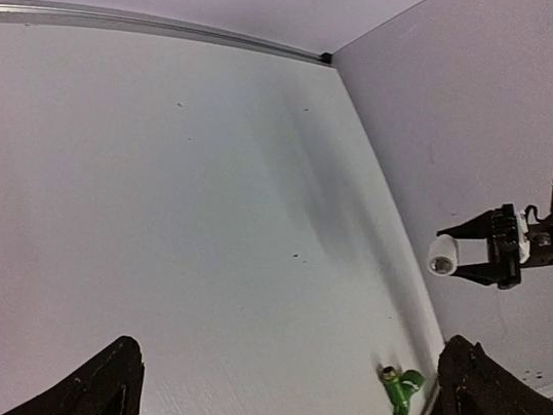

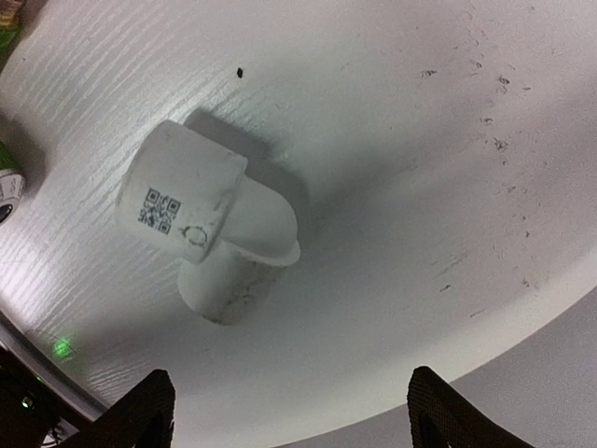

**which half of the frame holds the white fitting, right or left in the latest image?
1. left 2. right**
1. left

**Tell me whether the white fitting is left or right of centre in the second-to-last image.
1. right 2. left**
1. right

